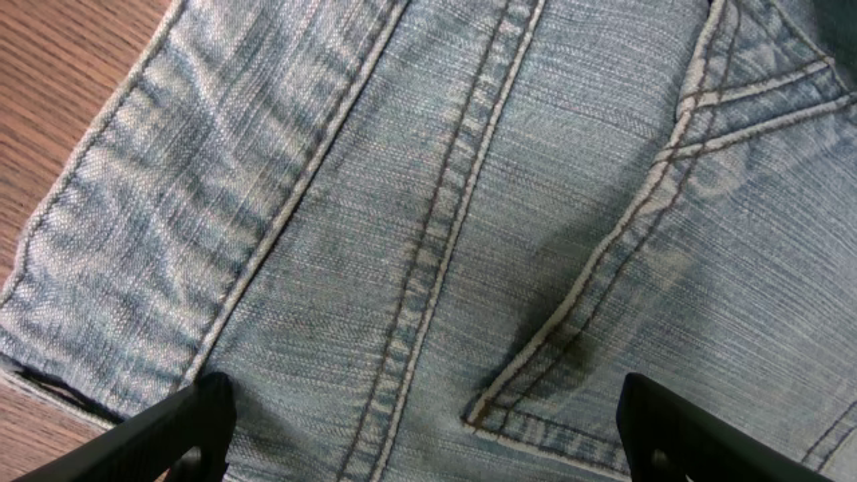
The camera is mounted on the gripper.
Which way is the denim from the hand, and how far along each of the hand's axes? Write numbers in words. Left: zero centimetres; up: two centimetres; forward: five centimetres.
